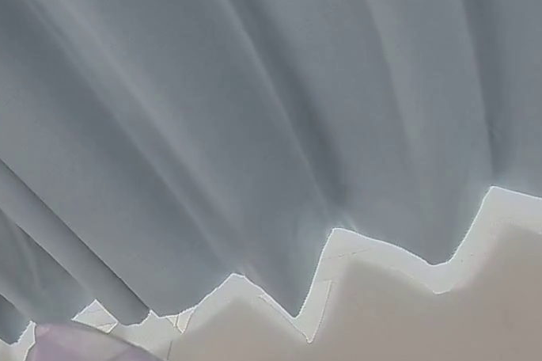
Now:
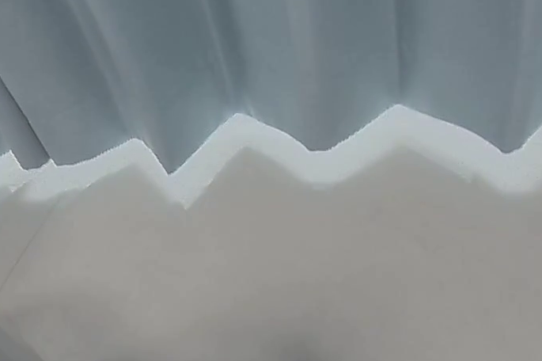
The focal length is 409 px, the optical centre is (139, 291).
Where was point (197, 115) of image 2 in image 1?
[306, 246]
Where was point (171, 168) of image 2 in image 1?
[292, 307]
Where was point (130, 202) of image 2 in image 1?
[256, 347]
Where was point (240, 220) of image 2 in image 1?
[386, 354]
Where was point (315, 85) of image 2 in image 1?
[428, 201]
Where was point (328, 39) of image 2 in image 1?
[444, 160]
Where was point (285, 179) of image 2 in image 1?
[413, 297]
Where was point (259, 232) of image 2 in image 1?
out of view
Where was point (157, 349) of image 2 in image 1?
out of view
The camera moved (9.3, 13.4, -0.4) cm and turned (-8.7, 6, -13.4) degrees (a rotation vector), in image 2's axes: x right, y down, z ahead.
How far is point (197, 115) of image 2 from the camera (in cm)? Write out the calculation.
Match in image 1: (306, 246)
Lens distortion: too large to triangulate
Depth ~ 46.8 cm
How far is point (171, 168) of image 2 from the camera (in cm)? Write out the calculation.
Match in image 1: (292, 307)
Lens distortion: small
Corrected for the turn = (292, 307) rotated by (8.7, -6, 13.4) degrees = (245, 275)
Parallax in y = 275 - 168 = 107 px
Pixels from centre = 275 - 291 = -16 px
Depth = (focal length * move down - pixels from centre * move ahead) / parallax = (409 * 13.4 - (-16) * (-0.4)) / 107 = (5480.6 - 6.4) / 107 = 5474.2 / 107 = 51.2 cm
